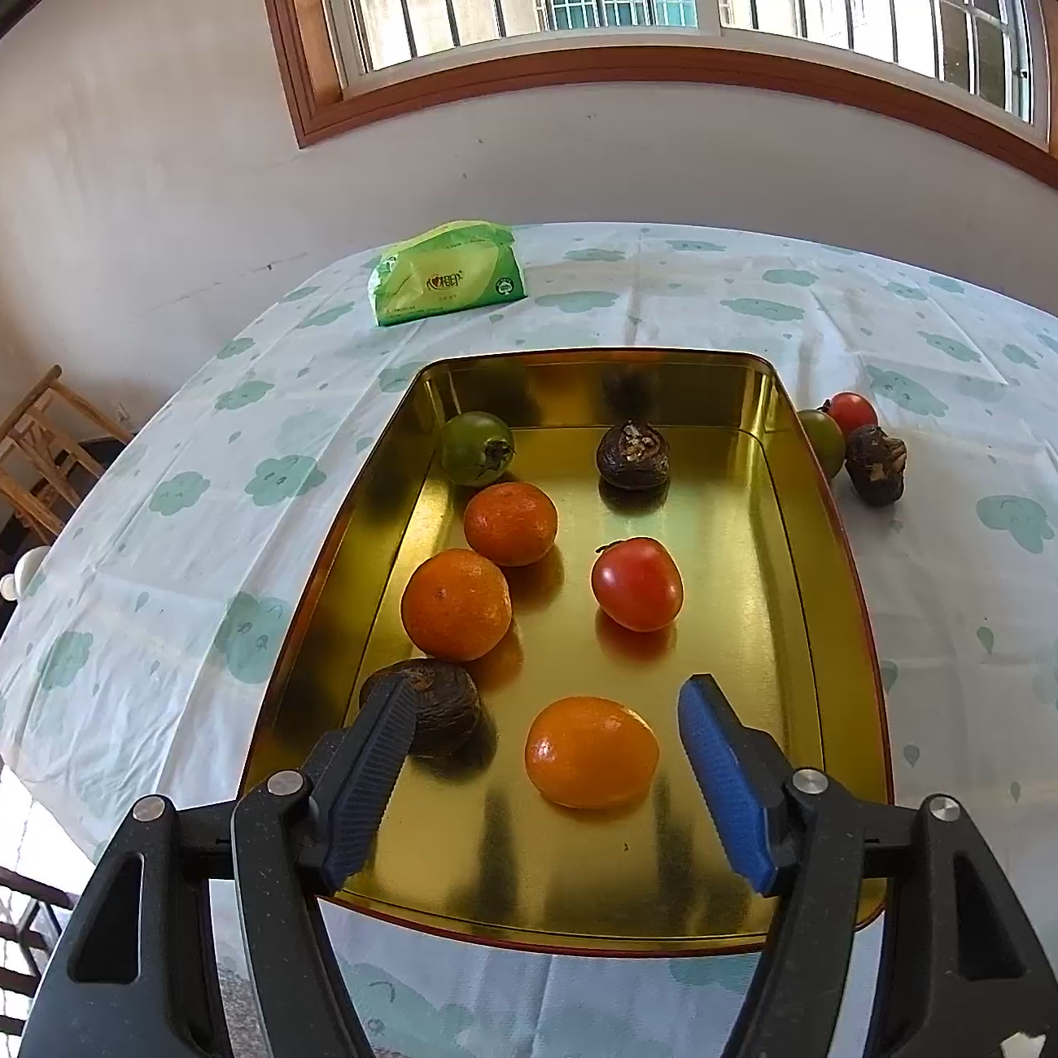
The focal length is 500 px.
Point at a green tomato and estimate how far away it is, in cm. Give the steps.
Location: (478, 448)
Edges: (440, 450), (513, 450)
Size in the image = 513 - 440 = 73 px
True size ≈ 3.4 cm
Distance = focal length * true size / size in the image = 500 * 3.4 / 73 = 23.3 cm
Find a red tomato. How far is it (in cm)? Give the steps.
Location: (637, 583)
Edges: (617, 541), (658, 631)
Size in the image = sqrt((658 - 617)^2 + (631 - 541)^2) = 99 px
True size ≈ 3.5 cm
Distance = focal length * true size / size in the image = 500 * 3.5 / 99 = 17.7 cm
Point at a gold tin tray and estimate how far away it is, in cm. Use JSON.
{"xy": [835, 619], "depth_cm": 14.5}
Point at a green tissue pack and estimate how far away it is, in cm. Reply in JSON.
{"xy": [448, 275], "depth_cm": 37.2}
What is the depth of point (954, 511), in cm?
20.2
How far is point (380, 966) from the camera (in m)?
0.116
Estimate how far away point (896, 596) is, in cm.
17.8
